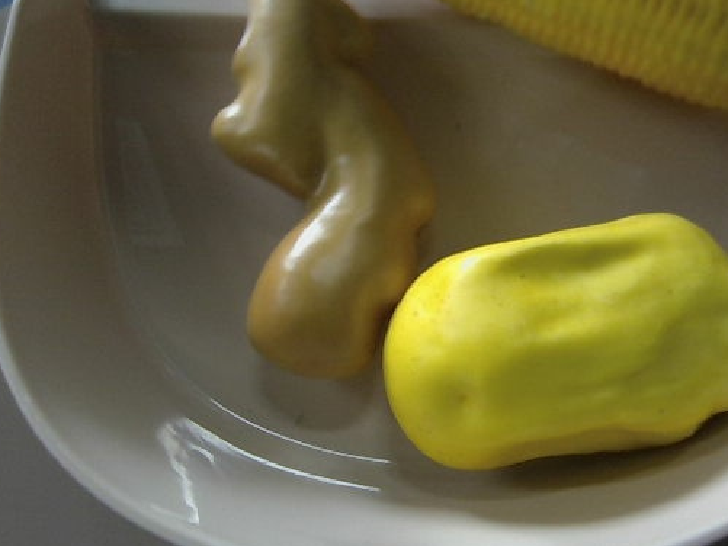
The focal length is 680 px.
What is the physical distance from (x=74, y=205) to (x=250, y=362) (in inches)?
2.92

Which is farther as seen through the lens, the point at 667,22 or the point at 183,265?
the point at 183,265

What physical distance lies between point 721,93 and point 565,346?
3.56 inches

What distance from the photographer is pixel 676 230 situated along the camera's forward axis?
0.15 meters

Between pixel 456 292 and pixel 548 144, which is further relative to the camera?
pixel 548 144

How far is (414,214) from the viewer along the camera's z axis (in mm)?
193

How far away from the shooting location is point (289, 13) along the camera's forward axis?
0.20m

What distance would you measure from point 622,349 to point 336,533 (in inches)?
3.05

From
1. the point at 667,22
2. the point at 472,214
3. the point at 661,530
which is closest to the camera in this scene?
the point at 661,530

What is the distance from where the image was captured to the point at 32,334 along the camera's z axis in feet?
0.60

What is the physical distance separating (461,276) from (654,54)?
0.279ft

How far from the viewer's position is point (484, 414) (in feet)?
0.50

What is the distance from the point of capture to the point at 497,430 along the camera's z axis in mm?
153

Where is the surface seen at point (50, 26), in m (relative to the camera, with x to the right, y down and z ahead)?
(-0.099, -0.078, 0.216)

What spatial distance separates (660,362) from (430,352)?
0.05 m

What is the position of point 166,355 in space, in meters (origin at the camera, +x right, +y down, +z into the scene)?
(-0.059, 0.025, 0.206)

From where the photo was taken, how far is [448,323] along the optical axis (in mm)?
154

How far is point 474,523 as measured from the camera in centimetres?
16.1

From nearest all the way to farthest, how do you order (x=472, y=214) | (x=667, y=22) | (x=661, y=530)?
(x=661, y=530)
(x=667, y=22)
(x=472, y=214)

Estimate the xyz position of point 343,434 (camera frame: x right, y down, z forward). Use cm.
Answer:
(-0.6, 4.5, 19.1)

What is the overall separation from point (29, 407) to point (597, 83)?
0.607 ft

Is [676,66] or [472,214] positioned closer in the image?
[676,66]

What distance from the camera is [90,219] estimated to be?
8.53 inches
